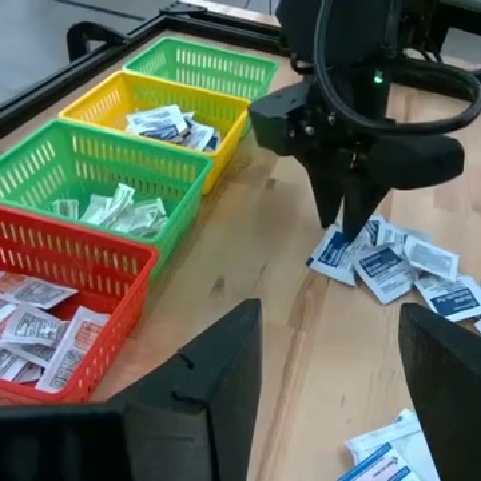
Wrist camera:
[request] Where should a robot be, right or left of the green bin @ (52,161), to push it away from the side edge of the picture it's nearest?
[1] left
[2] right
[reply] 1
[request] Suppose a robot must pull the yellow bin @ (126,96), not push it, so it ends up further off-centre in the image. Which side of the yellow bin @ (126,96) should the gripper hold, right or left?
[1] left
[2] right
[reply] 1
